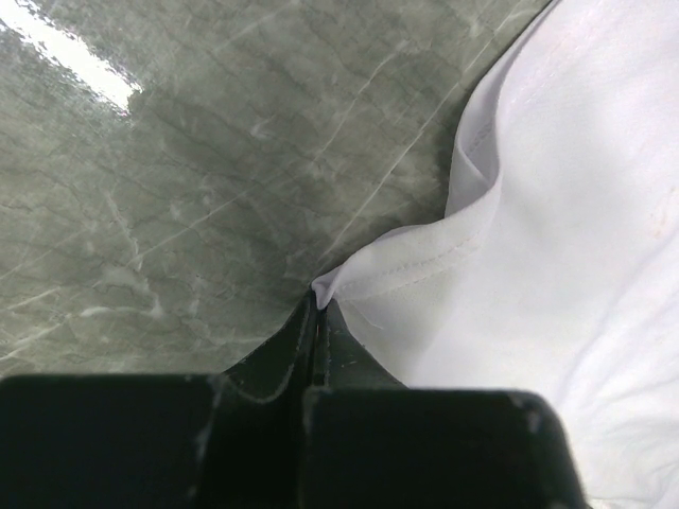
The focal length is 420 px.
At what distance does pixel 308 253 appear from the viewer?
0.141 m

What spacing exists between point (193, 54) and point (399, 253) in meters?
0.087

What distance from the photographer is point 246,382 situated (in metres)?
0.075

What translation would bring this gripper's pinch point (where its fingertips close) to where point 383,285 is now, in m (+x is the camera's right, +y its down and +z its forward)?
(0.023, -0.007, 0.004)

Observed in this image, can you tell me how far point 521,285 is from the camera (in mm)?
172

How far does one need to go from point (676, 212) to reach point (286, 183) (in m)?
0.163

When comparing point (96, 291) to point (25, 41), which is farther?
point (96, 291)

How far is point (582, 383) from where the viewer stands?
222 mm

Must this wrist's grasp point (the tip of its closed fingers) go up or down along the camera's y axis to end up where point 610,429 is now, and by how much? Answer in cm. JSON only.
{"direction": "down", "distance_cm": 9.1}

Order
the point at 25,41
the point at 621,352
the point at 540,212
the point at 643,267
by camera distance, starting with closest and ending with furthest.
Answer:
the point at 25,41
the point at 540,212
the point at 643,267
the point at 621,352

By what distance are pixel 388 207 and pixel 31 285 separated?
0.112 meters

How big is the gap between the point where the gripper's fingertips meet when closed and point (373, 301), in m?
0.021

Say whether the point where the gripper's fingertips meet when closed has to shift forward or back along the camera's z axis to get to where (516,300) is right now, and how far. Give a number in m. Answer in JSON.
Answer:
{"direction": "forward", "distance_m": 0.027}

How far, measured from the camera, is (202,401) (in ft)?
0.112

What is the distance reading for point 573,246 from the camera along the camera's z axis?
169 mm

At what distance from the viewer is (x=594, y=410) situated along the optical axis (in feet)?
0.791

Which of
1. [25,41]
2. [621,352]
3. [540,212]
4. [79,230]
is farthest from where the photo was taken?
[621,352]

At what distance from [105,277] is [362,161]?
0.087 meters

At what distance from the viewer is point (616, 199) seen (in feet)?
0.530

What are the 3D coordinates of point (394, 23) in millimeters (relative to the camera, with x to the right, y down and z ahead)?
(15, -62, 110)

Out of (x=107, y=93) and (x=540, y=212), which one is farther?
(x=540, y=212)

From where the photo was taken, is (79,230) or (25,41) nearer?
(25,41)

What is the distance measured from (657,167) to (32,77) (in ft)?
0.666

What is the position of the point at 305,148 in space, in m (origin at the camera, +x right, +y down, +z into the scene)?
(-0.010, -0.032, 0.122)

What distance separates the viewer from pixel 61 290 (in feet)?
0.411

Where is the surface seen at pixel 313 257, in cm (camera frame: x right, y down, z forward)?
(-0.8, 0.0, 14.2)

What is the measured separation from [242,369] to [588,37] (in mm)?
137
